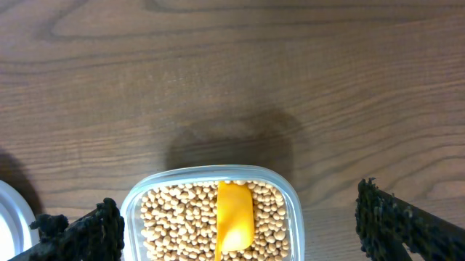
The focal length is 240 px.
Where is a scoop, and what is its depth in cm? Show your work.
Position in the image: (235, 206)
Edge pixels: (217, 221), (254, 222)
Span in pixels = sqrt((254 - 217)^2 + (222 - 221)^2) = 37 px
Real span: about 3.2 cm
Depth = focal length * real span / span in pixels = 240 * 3.2 / 37 = 20.8 cm
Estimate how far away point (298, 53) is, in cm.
26.2
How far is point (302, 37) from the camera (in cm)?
26.0
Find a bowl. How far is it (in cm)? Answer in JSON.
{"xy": [223, 172], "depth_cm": 20.7}
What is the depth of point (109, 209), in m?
0.089
